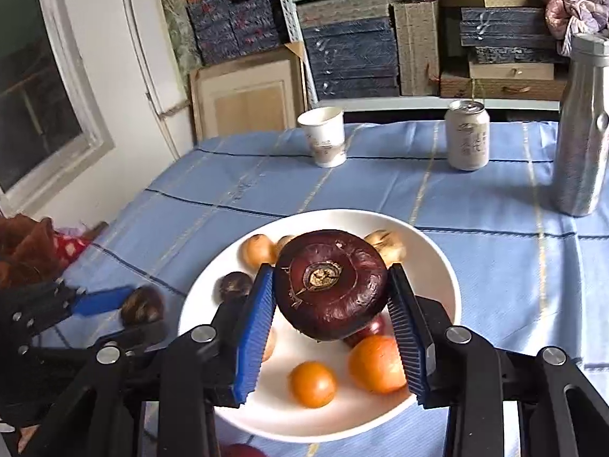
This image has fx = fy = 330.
Would pushing the paper cup at pixel (323, 124) away from the silver bottle at pixel (585, 134) send it rightward in this image?
no

From this camera angle, which side of the can at pixel (465, 119) should you search to find the silver bottle at pixel (585, 134): left or right?
right

Someone behind the camera has a finger on the paper cup at pixel (323, 124). Should I tell them to slide it left or right to reach the can at pixel (465, 119)?
right

With one ping from a sonar on the camera, would it pick up the echo off the silver bottle at pixel (585, 134) before the one off the can at pixel (465, 119)?
yes

